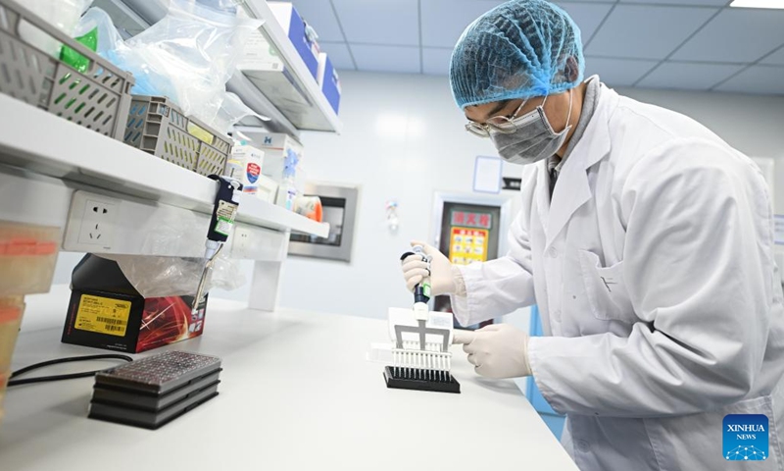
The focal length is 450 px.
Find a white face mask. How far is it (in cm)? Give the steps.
Pixel: (530, 137)
Endpoints: (498, 151), (570, 118)
Size in pixels = sqrt((570 - 498)^2 + (151 - 118)^2) = 79 px
Real size ≈ 13.5 cm
Distance from the camera = focal length * real size / size in pixels = 450 * 13.5 / 79 = 76.9 cm
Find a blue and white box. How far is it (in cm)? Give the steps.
Pixel: (329, 80)
Endpoints: (321, 53), (336, 113)
Size in pixels = sqrt((336 - 321)^2 + (113 - 53)^2) = 62 px
Real size ≈ 15.2 cm
Distance from the camera = focal length * real size / size in pixels = 450 * 15.2 / 62 = 110.3 cm
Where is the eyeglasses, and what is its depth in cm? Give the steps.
Pixel: (496, 124)
Endpoints: (470, 132), (546, 100)
Size in pixels = sqrt((546 - 470)^2 + (132 - 100)^2) = 82 px
Real size ≈ 13.7 cm
Distance from the camera = focal length * real size / size in pixels = 450 * 13.7 / 82 = 75.2 cm
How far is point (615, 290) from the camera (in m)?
0.68
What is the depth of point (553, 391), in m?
0.64
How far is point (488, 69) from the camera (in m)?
0.72
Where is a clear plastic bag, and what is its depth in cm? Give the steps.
Pixel: (176, 267)
Endpoints: (98, 255), (239, 265)
Size in pixels = sqrt((239 - 98)^2 + (265 - 255)^2) = 141 px
Real size ≈ 20.9 cm
Distance from the camera = focal length * real size / size in pixels = 450 * 20.9 / 141 = 66.7 cm
